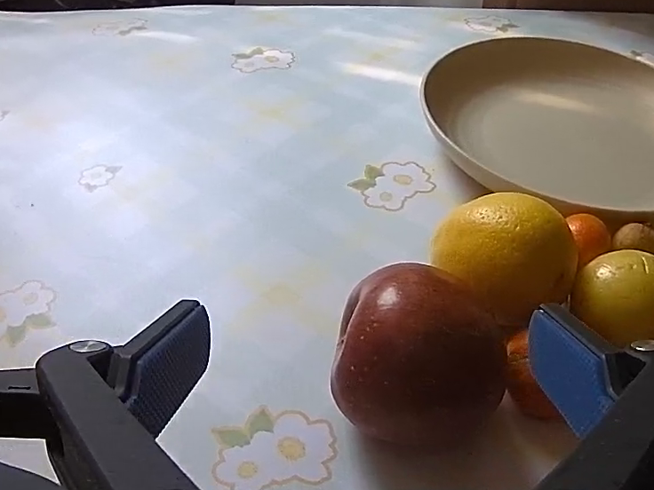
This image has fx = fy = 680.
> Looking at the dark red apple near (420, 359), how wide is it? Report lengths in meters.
0.059 meters.
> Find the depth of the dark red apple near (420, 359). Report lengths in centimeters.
21.0 centimeters.
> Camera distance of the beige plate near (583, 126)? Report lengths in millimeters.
413 millimeters.
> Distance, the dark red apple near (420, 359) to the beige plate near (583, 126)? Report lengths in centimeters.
25.1 centimeters.
